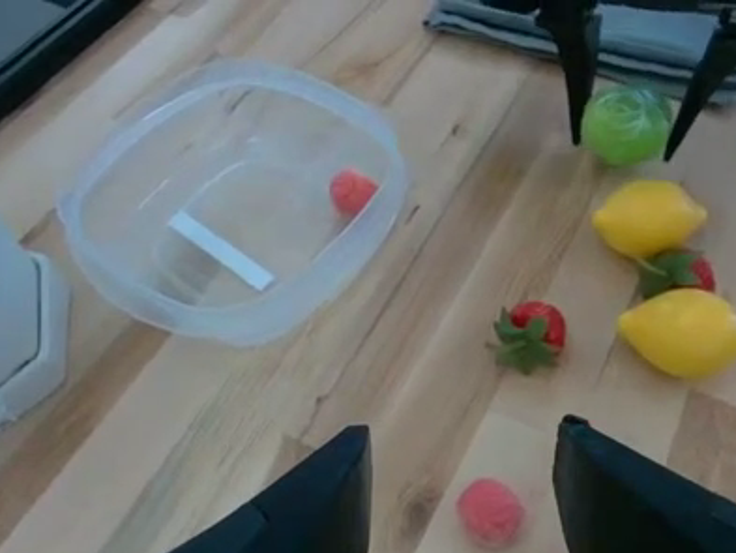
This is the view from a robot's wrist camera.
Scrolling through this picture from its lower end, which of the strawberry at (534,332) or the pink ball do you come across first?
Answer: The pink ball.
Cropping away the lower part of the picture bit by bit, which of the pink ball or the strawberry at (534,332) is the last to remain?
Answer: The strawberry.
